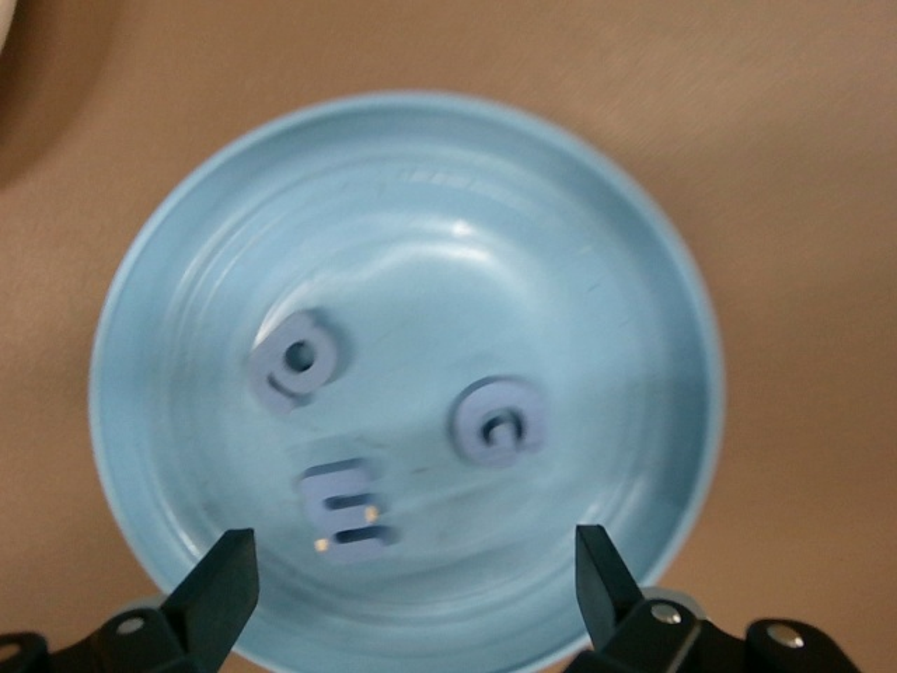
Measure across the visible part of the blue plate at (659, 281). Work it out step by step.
Real size ≈ 19.5 cm
Opposite edges: (90, 383), (721, 383)
Size in pixels = 721 − 90 = 631 px
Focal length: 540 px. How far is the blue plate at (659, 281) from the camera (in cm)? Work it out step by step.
Distance = focal length × real size / size in pixels = 540 × 19.5 / 631 = 16.7 cm
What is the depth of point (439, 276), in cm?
18.3
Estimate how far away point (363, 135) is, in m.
0.16
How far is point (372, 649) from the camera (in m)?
0.20
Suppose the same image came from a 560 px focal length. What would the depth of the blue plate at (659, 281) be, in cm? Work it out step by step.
Distance = focal length × real size / size in pixels = 560 × 19.5 / 631 = 17.3 cm
